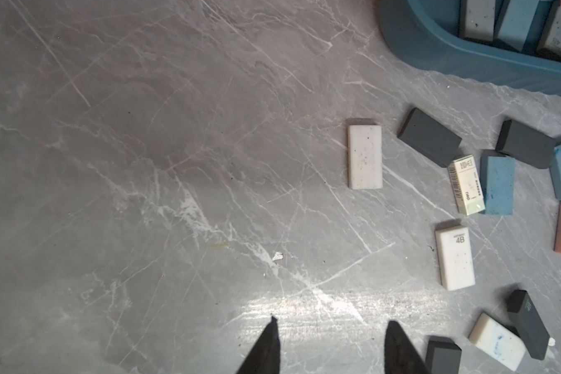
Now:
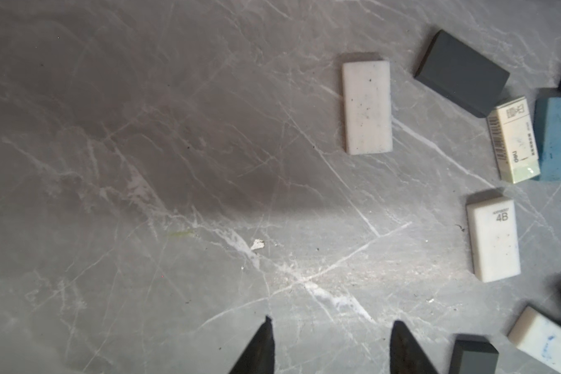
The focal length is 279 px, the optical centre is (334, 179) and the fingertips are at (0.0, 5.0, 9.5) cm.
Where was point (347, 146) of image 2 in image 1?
[350, 183]
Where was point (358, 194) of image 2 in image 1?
[356, 219]
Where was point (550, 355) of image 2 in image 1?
[500, 352]
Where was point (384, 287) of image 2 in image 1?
[374, 294]
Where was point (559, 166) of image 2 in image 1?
[498, 204]
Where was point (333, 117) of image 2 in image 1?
[340, 162]
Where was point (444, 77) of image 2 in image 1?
[418, 138]
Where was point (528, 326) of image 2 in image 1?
[483, 328]
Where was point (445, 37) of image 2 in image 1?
[418, 112]
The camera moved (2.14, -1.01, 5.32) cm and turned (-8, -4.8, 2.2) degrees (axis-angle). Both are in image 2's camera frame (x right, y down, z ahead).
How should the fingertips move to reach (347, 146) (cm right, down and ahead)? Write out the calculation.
Same point in image 1: (350, 183)
Lens distortion: small
With the camera's turn undone = (350, 183) rotated by (8, 4.8, -2.2) degrees = (373, 143)
Parallax in x = 373 - 347 = 26 px
Pixels from centre = 373 - 334 = 39 px
Depth = (focal length · move right - pixels from centre · move ahead) / parallax = (279 · 2.14 - 39 · 5.32) / 26 = (597.06 - 207.48) / 26 = 389.58 / 26 = 15.0 cm
Right of the camera ≈ 0.7 cm
Down from the camera ≈ -1.6 cm
Offset = (right, down, depth) - fingertips = (0.7, -1.6, 15.0) - (0.0, 5.0, 9.5) = (0.7, -6.6, 5.5) cm
If I closed now, would that point be between the fingertips? no
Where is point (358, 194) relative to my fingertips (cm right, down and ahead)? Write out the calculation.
Same point in image 1: (356, 219)
Lens distortion: small
With the camera's turn undone = (356, 219) rotated by (8, 4.8, -2.2) degrees = (380, 179)
Parallax in x = 380 - 358 = 22 px
Pixels from centre = 380 - 334 = 46 px
Depth = (focal length · move right - pixels from centre · move ahead) / parallax = (279 · 2.14 - 46 · 5.32) / 22 = (597.06 - 244.72) / 22 = 352.34 / 22 = 16.0 cm
Right of the camera = (x - centre x) · depth / focal length = (358 - 334) · 16.0 / 279 = 1.4 cm
Down from the camera = (y - centre y) · depth / focal length = (194 - 179) · 16.0 / 279 = 0.9 cm
Offset = (right, down, depth) - fingertips = (1.4, 0.9, 16.0) - (0.0, 5.0, 9.5) = (1.4, -4.1, 6.5) cm
If I closed now, would that point be between the fingertips? no
